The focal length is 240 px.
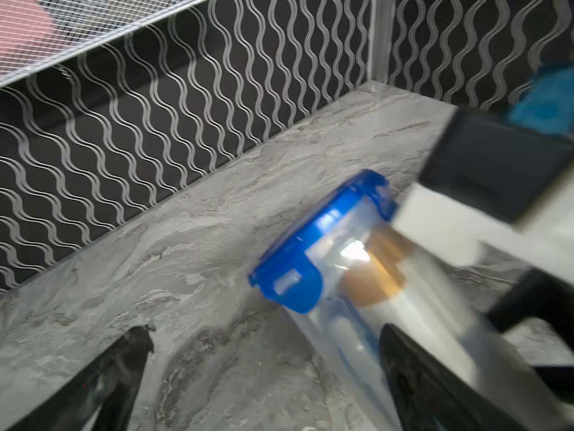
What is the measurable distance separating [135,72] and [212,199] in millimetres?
262

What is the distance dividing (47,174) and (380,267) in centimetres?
57.9

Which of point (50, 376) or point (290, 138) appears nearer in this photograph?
point (50, 376)

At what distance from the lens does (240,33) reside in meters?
0.466

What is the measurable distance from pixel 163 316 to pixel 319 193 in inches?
13.08

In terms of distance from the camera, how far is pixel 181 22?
402 millimetres

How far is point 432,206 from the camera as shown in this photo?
87 mm

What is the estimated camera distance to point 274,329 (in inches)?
13.04

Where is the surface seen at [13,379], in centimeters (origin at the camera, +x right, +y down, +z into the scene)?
(-41.5, 23.4, 33.7)

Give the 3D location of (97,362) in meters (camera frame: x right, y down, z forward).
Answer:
(-0.054, 0.039, 0.065)

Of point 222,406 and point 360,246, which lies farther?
point 222,406

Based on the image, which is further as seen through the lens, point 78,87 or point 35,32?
point 78,87

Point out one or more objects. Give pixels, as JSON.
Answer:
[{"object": "clear tapered plastic cup", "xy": [339, 328]}]

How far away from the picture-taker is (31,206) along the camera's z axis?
1.368ft

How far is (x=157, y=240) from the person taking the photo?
0.461 meters

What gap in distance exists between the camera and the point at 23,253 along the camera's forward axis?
1.470ft

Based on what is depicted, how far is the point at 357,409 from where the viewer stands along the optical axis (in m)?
0.271

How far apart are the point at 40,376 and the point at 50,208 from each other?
0.913 feet
